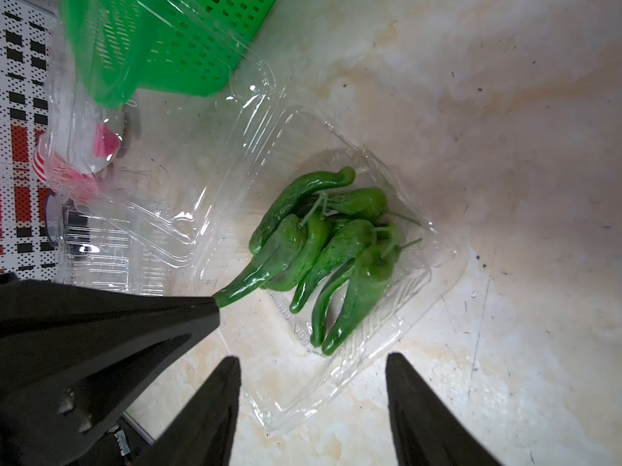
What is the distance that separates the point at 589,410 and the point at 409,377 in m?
0.127

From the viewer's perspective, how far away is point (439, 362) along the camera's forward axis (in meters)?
0.169

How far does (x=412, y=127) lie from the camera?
0.563ft

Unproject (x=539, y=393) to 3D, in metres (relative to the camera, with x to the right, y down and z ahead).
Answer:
(0.122, 0.080, 0.143)

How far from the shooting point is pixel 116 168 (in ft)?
1.398

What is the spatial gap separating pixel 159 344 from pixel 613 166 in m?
0.237

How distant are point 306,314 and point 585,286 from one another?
17.2cm

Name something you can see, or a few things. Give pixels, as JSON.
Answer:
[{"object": "open clear container", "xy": [424, 282]}]

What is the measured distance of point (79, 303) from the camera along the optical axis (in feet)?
0.355

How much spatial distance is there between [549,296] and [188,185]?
335mm

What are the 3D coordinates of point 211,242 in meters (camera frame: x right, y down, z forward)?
(-0.112, 0.009, 0.292)

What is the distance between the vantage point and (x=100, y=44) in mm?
201

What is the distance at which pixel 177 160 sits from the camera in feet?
1.066

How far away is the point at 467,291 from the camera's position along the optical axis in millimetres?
159

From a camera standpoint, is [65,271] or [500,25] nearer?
[500,25]

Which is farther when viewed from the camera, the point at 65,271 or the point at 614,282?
the point at 65,271

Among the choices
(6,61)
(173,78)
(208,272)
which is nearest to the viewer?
(173,78)

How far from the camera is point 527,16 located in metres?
0.138
